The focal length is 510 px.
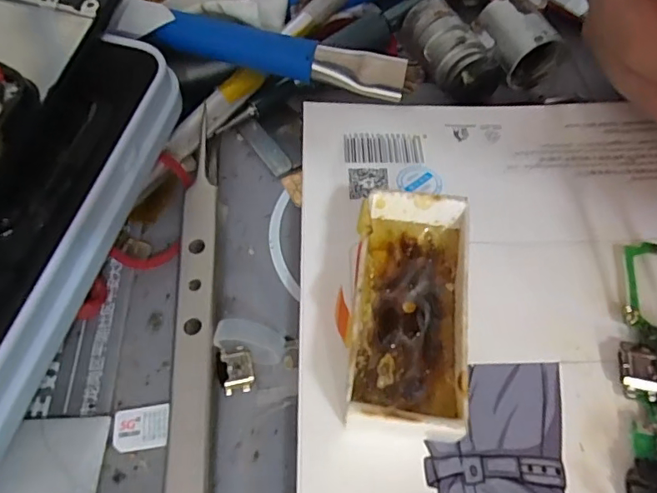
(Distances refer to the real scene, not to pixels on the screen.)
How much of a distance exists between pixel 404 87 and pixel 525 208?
5.0cm

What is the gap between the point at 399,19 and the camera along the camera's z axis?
0.559 ft

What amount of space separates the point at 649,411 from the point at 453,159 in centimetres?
7.4

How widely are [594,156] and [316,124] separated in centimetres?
7.7

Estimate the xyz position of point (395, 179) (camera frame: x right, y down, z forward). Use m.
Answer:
(0.018, -0.018, 0.133)

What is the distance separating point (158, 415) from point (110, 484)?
0.016m

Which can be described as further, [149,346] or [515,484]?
[149,346]

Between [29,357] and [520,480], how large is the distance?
9.5 cm

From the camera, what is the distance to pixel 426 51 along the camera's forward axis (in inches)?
6.31

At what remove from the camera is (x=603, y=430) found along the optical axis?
0.324 ft

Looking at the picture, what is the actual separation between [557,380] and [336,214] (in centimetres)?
6.2

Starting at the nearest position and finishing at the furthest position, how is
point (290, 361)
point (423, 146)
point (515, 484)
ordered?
point (515, 484) < point (290, 361) < point (423, 146)

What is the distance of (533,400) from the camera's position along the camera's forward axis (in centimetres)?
10.2

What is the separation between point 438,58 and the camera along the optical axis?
0.513 feet

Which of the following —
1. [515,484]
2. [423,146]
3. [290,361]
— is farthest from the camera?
[423,146]

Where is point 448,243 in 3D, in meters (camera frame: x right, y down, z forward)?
(0.026, -0.001, 0.108)

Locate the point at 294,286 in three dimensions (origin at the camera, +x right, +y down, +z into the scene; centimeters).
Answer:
(-0.9, 1.0, 12.9)

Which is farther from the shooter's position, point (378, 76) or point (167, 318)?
point (378, 76)

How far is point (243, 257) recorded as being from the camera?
13.4cm

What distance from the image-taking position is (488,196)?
13.2 cm

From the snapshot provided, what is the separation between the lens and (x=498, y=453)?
0.319 feet

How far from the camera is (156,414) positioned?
0.113 meters

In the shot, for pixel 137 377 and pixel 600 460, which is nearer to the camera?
pixel 600 460
